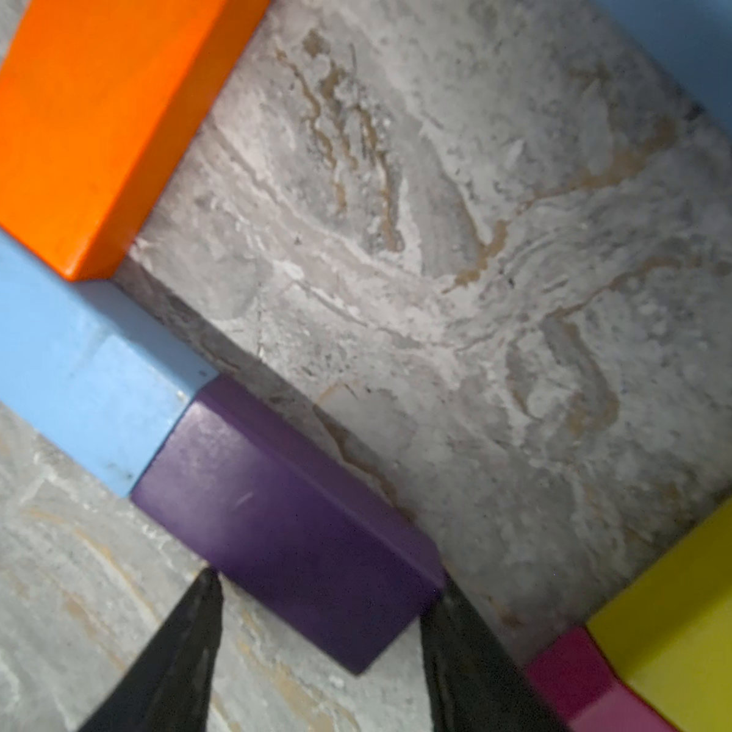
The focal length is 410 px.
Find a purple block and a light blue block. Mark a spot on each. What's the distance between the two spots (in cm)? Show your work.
Purple block: at (238, 486), depth ≈ 8.2 cm
Light blue block: at (80, 362), depth ≈ 8.0 cm
Difference in the image plane ≈ 3.8 cm
Depth difference = 8.2 - 8.0 = 0.2 cm
Distance = sqrt(difference in the image plane^2 + depth difference^2) = sqrt(3.8^2 + 0.2^2) = 3.8 cm
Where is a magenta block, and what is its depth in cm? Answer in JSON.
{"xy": [571, 677], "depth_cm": 8.7}
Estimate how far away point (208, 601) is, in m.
0.09
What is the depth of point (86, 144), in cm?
7.2
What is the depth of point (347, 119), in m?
0.08
